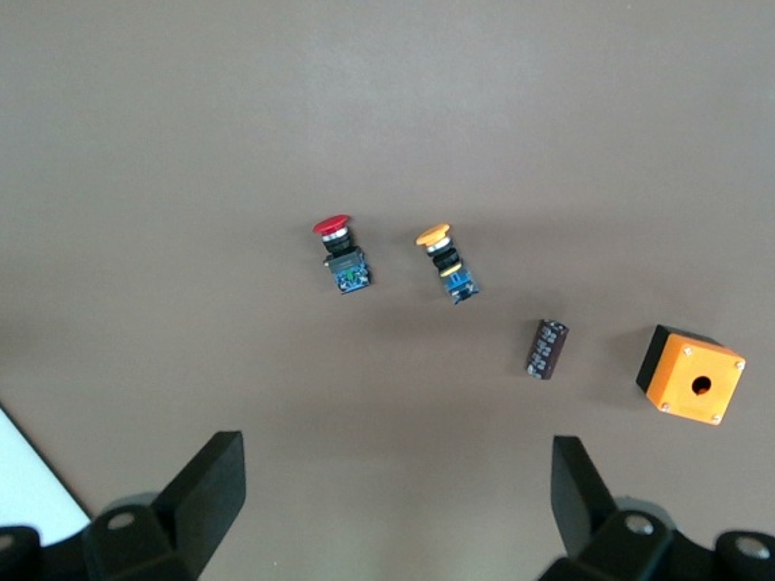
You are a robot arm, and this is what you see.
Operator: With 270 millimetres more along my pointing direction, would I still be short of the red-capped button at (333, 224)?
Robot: Yes
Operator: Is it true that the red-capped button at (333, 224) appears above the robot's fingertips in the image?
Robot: Yes.
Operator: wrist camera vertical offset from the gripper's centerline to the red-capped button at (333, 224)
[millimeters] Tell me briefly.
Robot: A correction of 49 millimetres up.
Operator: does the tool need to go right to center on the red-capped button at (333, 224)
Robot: No
